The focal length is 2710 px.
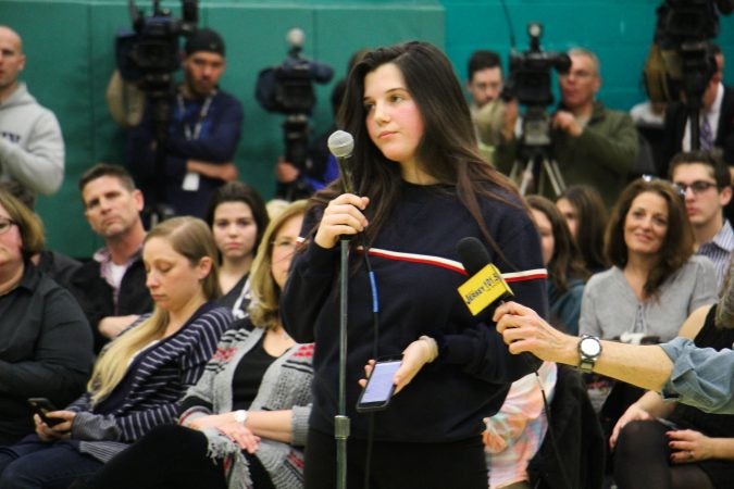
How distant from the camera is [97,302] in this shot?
1066 cm

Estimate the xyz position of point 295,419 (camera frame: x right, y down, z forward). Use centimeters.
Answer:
(-20, 50, 774)

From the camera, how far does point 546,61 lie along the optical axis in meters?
12.6

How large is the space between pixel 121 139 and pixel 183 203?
98cm

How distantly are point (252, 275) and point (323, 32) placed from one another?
6.39 m

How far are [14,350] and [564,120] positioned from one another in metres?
4.45

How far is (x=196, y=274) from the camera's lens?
896cm

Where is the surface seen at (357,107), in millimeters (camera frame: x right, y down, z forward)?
(-21, -296, 5836)

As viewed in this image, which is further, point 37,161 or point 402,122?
point 37,161

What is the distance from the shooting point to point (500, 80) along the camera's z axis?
14.2 m

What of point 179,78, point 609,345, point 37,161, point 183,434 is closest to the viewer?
point 609,345

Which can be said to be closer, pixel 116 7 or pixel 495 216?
pixel 495 216

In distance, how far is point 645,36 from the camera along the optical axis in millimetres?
15969

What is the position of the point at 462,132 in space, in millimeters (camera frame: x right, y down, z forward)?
(204, -239, 5773)

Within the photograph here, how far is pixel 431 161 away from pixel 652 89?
27.1ft

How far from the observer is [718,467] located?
797 centimetres

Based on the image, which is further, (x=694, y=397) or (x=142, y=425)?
(x=142, y=425)

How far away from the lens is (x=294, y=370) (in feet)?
26.2

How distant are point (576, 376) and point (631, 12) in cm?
815

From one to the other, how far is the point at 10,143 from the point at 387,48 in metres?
6.02

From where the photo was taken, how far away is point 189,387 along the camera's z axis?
8.44 metres

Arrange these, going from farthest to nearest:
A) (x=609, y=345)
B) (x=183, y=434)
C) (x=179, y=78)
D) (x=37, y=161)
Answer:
1. (x=179, y=78)
2. (x=37, y=161)
3. (x=183, y=434)
4. (x=609, y=345)

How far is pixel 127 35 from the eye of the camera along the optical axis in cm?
1309
